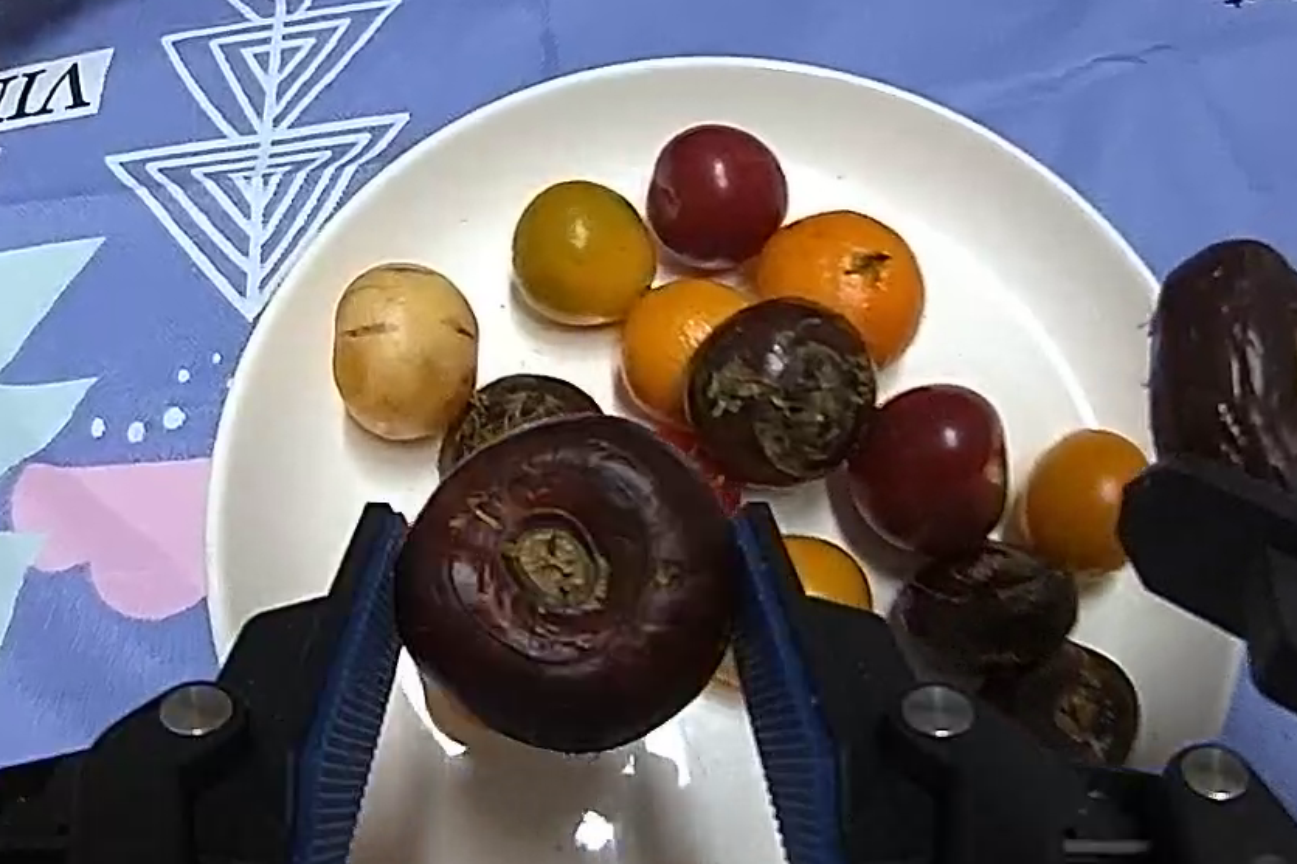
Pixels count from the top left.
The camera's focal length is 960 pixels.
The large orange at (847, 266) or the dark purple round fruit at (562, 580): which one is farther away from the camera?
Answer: the large orange
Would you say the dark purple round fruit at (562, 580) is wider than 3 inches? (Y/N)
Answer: N
